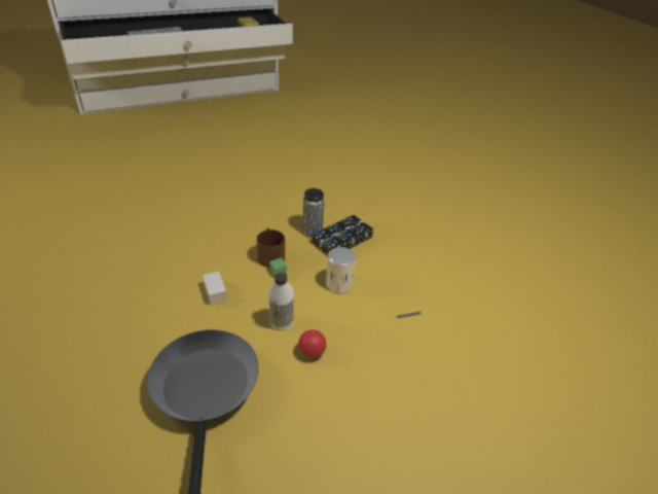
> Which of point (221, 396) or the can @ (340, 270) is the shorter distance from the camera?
Point (221, 396)
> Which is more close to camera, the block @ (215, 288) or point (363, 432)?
Point (363, 432)
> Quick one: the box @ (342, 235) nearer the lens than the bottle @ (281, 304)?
Nope
